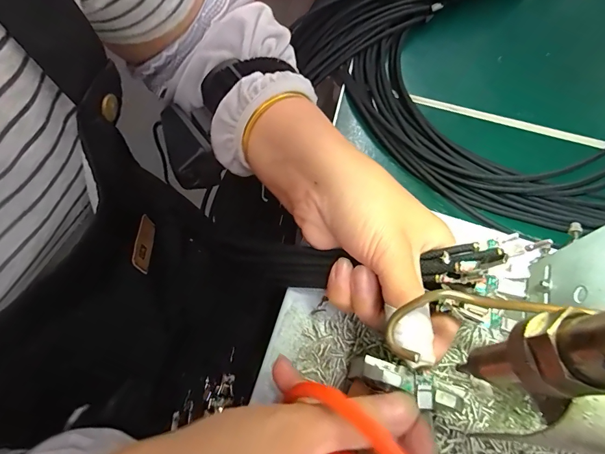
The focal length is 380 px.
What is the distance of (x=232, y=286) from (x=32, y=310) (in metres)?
0.191

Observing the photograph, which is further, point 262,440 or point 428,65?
point 428,65

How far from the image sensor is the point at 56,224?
227 millimetres

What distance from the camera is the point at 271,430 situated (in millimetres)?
149

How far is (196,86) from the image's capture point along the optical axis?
262mm

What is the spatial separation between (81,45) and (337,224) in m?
0.149

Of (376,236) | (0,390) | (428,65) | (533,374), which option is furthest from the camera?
(428,65)

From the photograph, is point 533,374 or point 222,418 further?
point 222,418

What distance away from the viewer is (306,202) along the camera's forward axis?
20.2cm

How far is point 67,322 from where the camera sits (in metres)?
0.300

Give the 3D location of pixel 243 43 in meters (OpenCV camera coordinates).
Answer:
(-0.040, -0.123, 0.251)

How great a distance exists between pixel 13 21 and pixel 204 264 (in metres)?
0.304

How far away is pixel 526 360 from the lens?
92 millimetres

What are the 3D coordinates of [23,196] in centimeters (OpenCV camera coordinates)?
(-15.2, -1.7, 20.4)

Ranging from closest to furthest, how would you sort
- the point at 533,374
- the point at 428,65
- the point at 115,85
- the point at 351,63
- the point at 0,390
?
the point at 533,374, the point at 115,85, the point at 0,390, the point at 351,63, the point at 428,65

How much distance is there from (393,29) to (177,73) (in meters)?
0.195

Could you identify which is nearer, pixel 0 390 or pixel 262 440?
pixel 262 440

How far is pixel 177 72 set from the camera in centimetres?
27.5

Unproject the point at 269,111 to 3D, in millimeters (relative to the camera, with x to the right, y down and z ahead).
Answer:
(-21, -71, 230)

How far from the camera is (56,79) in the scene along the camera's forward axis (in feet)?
0.583

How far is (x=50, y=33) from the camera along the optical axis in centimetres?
16.6

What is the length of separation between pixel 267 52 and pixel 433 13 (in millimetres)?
200

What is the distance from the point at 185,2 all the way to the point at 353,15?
0.175m
